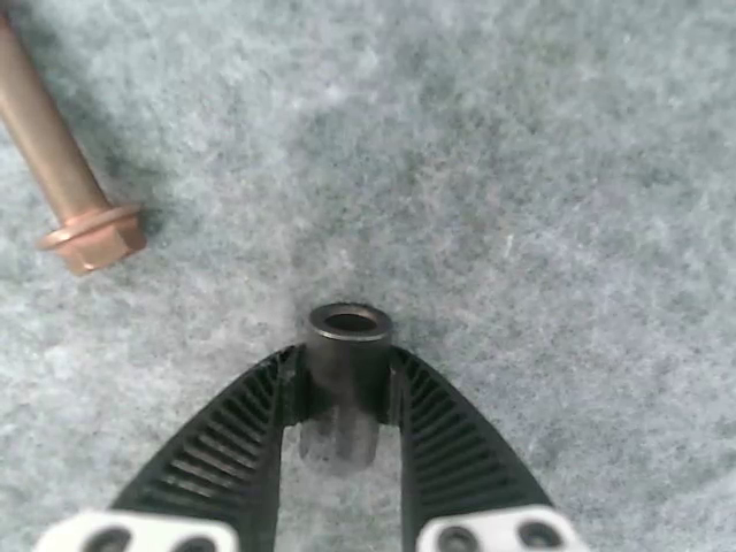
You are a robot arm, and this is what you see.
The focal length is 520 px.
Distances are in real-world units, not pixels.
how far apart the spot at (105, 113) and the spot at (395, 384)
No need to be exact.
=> 3 inches.
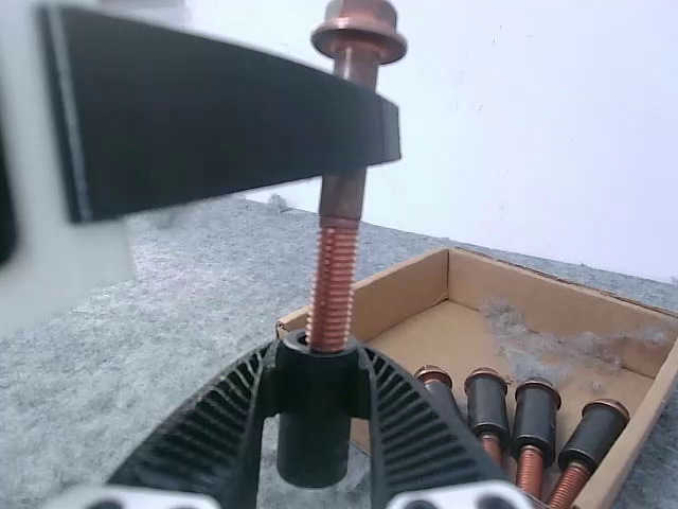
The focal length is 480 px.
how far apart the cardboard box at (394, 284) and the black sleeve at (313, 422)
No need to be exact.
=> 7 inches.
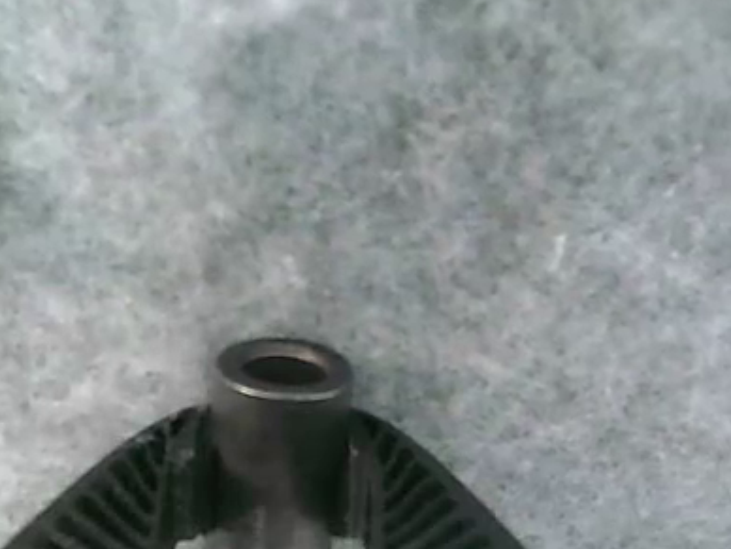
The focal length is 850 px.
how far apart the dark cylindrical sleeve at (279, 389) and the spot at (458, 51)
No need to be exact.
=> 2 inches.
